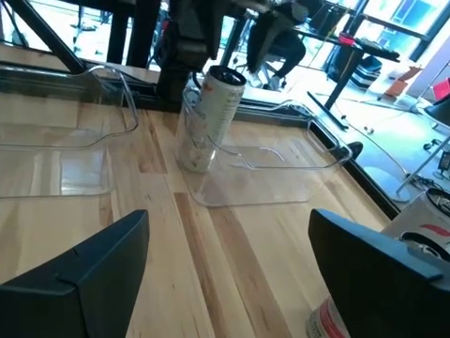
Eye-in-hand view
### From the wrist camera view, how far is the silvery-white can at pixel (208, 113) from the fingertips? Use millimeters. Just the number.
318

